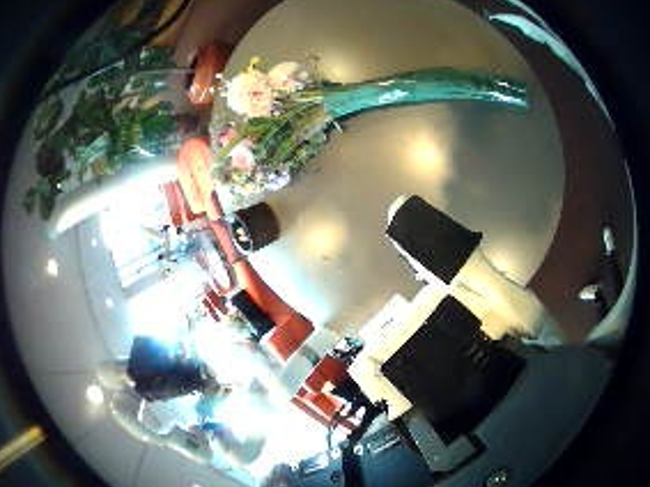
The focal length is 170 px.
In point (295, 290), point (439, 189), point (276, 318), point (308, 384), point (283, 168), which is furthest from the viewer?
point (308, 384)

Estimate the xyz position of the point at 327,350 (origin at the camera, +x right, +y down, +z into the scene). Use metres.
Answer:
(0.011, 0.392, 0.574)

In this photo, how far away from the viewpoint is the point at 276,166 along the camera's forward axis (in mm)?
271

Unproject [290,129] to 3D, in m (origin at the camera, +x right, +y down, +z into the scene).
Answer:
(-0.054, -0.183, 0.244)

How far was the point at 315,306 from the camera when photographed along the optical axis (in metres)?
0.502

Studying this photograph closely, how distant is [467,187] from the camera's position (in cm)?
18.1

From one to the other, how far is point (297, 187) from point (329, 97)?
19.4 centimetres

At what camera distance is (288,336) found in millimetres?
1567

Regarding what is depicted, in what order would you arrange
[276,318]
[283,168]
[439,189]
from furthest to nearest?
[276,318] > [283,168] > [439,189]

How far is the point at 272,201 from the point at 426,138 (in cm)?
35.7

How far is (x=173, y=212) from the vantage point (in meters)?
2.554

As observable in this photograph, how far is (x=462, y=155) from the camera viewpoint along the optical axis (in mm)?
169

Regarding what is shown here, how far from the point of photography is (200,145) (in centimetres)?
123.4

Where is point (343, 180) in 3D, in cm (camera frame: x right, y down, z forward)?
(3.2, -10.9, 28.8)

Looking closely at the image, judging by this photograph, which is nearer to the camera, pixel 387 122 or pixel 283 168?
pixel 387 122

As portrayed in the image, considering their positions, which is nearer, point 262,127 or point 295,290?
point 262,127

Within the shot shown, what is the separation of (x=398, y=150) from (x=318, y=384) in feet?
7.349

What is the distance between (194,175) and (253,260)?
1.705 metres

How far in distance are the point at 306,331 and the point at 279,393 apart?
1437mm

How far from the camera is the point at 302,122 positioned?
9.18 inches

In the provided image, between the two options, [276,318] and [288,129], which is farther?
[276,318]

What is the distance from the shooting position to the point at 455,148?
0.170 meters

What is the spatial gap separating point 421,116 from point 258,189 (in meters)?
0.285
